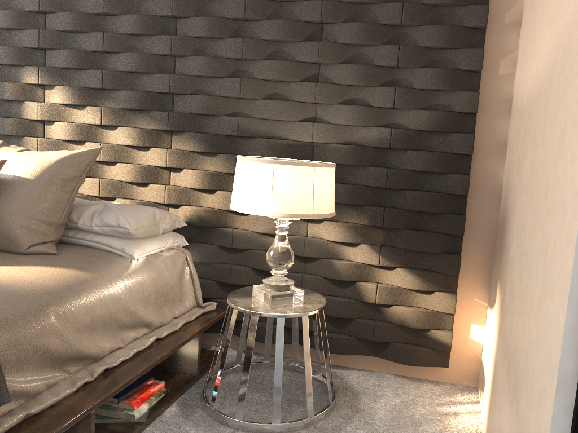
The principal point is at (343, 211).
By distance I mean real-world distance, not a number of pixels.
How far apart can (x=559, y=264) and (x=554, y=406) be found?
313 millimetres

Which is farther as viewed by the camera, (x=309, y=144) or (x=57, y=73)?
(x=57, y=73)

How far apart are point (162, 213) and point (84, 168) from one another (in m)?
0.43

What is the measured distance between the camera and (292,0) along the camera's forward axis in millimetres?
2498

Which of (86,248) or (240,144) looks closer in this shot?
(86,248)

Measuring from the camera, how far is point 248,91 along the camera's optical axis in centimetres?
257

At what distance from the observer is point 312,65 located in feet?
8.30

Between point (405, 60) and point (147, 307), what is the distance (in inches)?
65.4

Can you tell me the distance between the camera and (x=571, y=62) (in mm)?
1241

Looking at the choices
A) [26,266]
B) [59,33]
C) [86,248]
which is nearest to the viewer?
[26,266]

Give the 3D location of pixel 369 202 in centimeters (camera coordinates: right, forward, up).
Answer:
(13, 253, 5)

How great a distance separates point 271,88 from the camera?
2573mm

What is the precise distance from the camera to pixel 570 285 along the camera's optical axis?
1041 mm

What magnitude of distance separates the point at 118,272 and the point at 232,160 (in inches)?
32.3

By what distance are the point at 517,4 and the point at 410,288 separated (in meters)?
1.48

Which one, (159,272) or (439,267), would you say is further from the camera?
(439,267)

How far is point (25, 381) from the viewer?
1559mm

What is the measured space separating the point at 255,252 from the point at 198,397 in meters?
0.76

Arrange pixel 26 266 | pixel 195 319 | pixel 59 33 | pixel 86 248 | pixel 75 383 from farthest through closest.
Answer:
1. pixel 59 33
2. pixel 195 319
3. pixel 86 248
4. pixel 26 266
5. pixel 75 383

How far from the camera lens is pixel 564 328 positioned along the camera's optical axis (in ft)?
3.45

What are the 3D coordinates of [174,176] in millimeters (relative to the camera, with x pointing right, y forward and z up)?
(-929, 2731, 195)

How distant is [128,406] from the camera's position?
6.50ft

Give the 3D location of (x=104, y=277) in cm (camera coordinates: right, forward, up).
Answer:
(-97, 202, -27)
